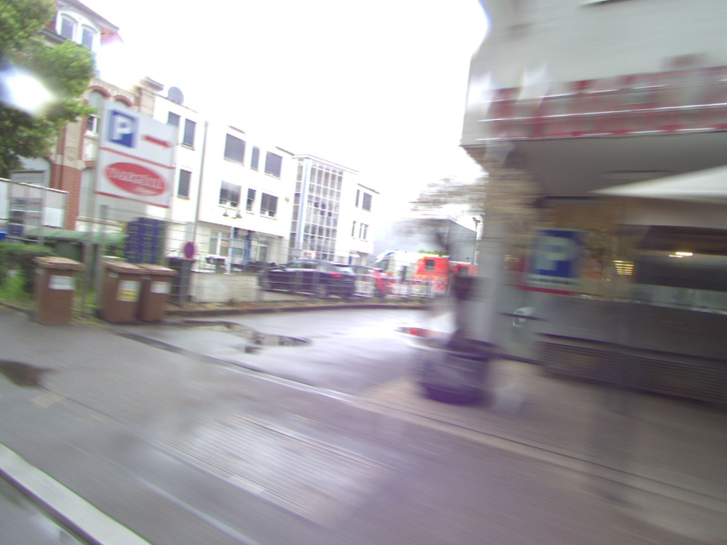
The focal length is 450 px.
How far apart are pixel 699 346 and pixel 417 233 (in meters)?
4.87

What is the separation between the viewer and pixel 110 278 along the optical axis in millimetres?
7957

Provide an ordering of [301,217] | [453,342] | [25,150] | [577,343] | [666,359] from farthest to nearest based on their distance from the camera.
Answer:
1. [301,217]
2. [25,150]
3. [577,343]
4. [666,359]
5. [453,342]

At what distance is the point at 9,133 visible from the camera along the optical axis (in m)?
14.4

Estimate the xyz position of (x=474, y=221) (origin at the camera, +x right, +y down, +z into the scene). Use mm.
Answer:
(1218, -533, 4966)

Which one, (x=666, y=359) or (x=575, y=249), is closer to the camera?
(x=666, y=359)

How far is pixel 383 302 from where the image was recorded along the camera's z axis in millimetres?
18856

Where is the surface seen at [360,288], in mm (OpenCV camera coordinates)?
(-131, 580, 17057)

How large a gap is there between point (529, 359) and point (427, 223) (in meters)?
4.69

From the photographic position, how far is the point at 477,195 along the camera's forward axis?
510 centimetres

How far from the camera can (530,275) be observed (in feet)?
27.7

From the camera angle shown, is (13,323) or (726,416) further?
(13,323)

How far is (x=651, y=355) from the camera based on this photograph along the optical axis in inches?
253

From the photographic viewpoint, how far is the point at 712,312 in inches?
278

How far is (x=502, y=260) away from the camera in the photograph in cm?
581

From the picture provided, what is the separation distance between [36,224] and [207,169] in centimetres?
2151

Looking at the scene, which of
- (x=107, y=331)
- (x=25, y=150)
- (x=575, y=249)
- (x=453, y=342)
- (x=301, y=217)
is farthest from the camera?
(x=301, y=217)

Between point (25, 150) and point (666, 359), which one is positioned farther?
point (25, 150)

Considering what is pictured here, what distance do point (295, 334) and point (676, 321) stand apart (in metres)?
6.72

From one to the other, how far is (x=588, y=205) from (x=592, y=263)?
39.7 feet

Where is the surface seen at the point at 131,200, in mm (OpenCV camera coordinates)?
(-4471, -1322, 8591)

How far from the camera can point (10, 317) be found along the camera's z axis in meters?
7.40

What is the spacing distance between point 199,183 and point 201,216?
2.15 meters
